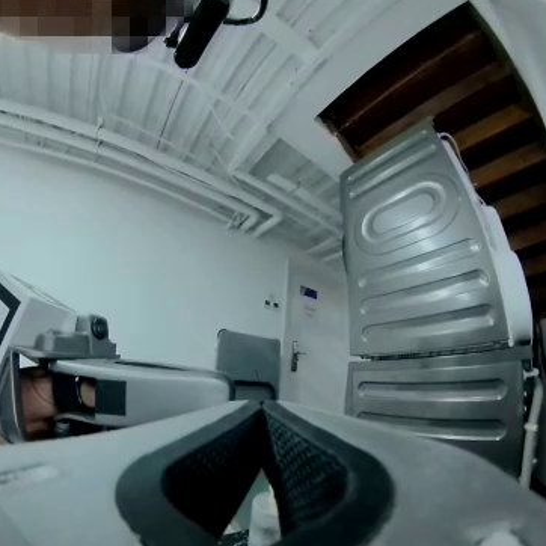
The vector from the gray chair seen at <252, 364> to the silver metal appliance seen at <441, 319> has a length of 65.0 inches.
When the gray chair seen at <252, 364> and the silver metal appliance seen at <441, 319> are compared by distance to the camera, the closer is the silver metal appliance.
